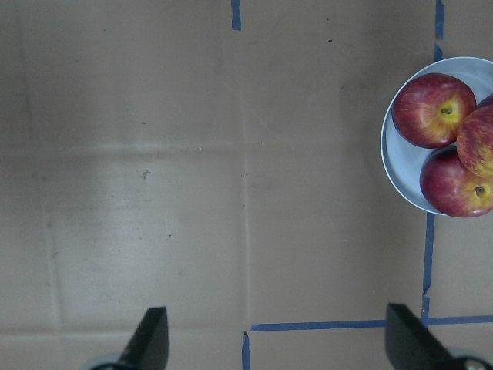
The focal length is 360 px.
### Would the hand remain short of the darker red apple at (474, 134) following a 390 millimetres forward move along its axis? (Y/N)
N

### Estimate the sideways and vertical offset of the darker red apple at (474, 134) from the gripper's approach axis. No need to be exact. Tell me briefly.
Move 198 millimetres to the right and 87 millimetres up.

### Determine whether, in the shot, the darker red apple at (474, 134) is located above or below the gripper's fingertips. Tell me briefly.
The darker red apple at (474, 134) appears above the gripper's fingertips in the shot.

